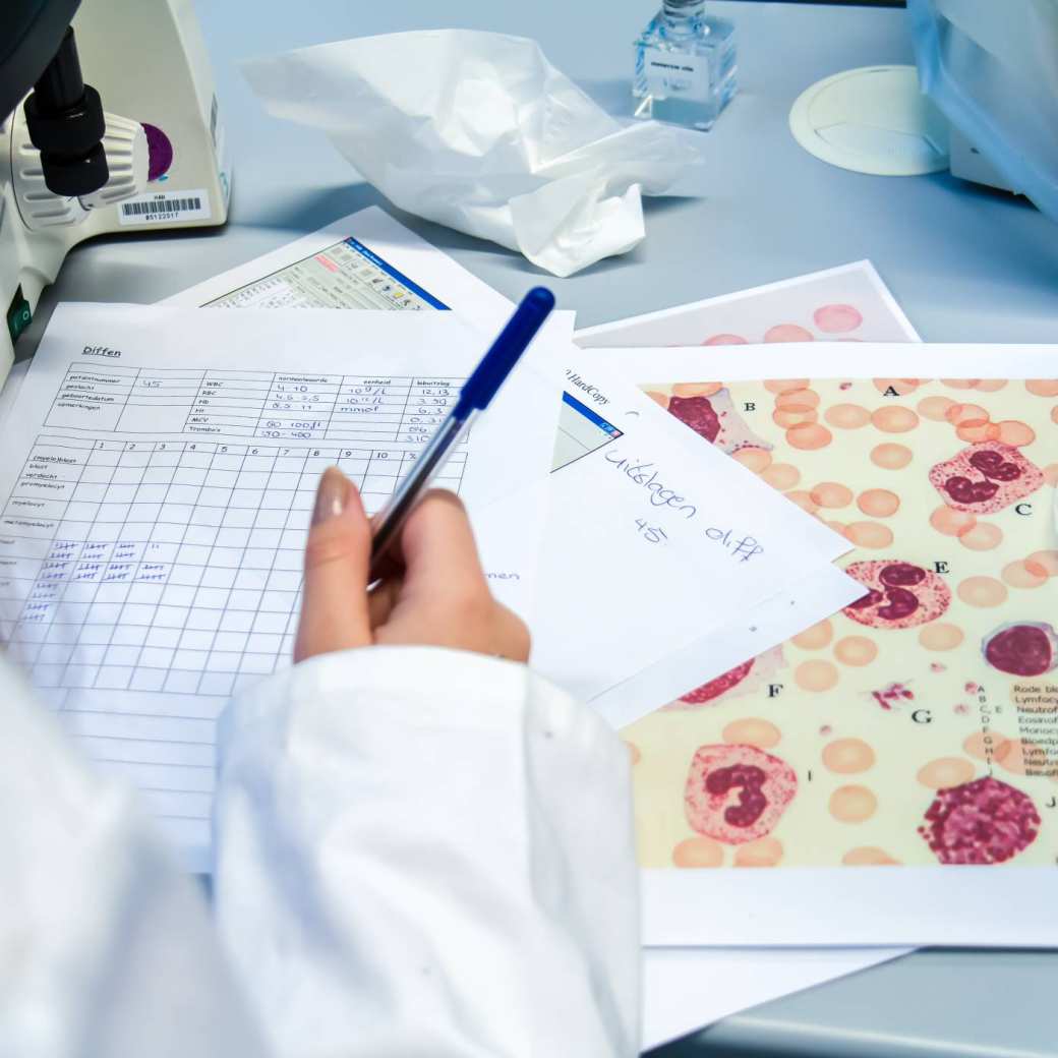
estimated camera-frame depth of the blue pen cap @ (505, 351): 74.3 cm
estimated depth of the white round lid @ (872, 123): 108.4 cm
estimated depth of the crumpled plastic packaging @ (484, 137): 101.1 cm
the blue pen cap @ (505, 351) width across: 1.1 cm
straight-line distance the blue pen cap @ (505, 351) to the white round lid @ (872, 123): 42.2 cm
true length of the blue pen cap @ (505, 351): 5.8 cm
